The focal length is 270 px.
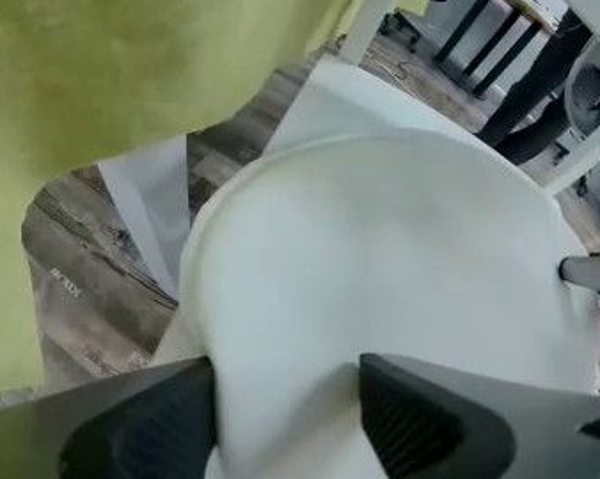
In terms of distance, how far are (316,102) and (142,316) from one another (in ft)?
1.786

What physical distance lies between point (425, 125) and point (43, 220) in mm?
794

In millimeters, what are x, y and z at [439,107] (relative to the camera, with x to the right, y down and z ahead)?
(802, -742, 1330)

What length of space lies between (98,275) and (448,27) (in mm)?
3145

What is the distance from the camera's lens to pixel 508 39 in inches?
64.21

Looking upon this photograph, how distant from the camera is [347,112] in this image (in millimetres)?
208

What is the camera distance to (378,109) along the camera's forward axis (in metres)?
0.229

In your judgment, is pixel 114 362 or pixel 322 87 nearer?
pixel 322 87

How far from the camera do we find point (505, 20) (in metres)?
1.559

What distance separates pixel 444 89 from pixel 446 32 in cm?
116.1

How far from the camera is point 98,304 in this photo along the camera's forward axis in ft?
1.585

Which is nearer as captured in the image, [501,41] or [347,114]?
[347,114]

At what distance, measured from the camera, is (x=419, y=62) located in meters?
1.617

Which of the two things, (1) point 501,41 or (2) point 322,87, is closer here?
(2) point 322,87

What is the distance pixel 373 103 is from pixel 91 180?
710 mm

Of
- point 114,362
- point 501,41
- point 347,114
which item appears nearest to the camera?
point 347,114

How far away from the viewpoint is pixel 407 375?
0.068 m

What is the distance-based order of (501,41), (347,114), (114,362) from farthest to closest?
(501,41) > (114,362) > (347,114)

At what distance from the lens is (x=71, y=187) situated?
1.809 feet

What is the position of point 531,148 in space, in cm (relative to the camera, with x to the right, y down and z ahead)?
(102.7, -38.6, 93.7)

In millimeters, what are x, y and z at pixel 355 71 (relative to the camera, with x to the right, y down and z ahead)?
(61, -179, 253)

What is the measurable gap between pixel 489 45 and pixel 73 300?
3.112 m

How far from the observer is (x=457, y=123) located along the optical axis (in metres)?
1.324
